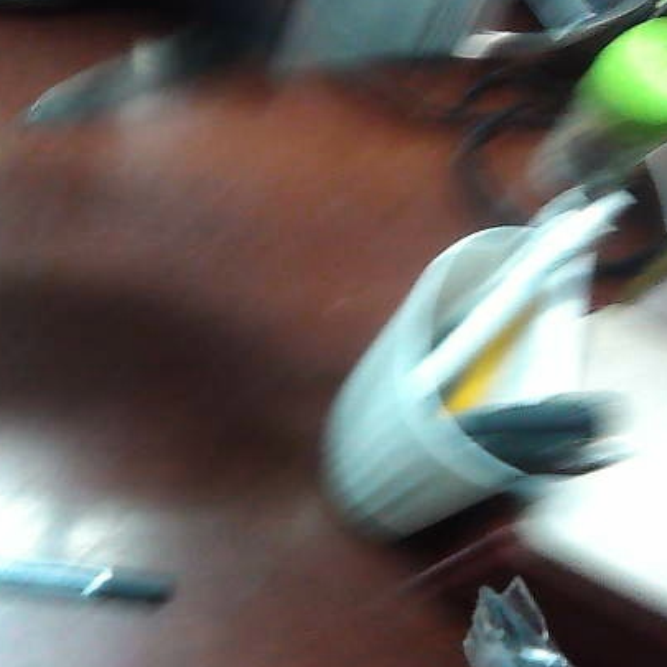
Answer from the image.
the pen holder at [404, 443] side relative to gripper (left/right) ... right
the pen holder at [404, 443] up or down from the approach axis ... down
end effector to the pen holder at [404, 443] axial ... 129 mm
